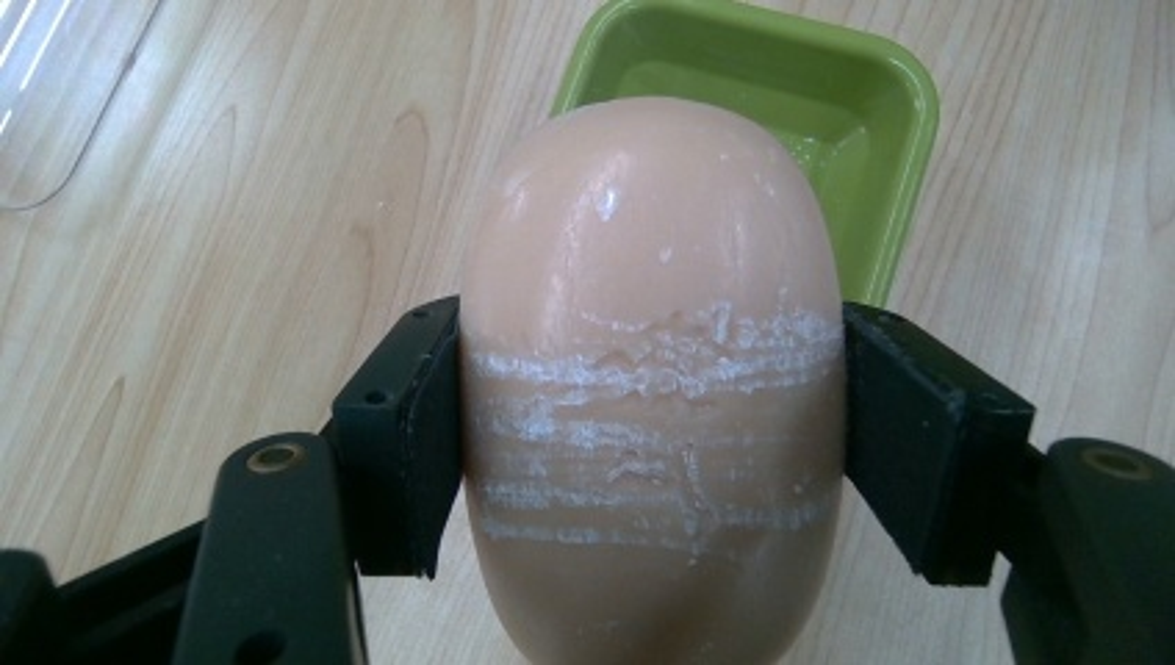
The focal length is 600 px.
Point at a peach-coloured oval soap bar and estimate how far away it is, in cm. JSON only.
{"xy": [655, 344], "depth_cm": 7.1}
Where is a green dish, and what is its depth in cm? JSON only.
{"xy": [818, 78], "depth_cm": 16.0}
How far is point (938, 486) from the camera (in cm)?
6.7
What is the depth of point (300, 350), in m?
0.193
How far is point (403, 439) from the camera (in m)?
0.067
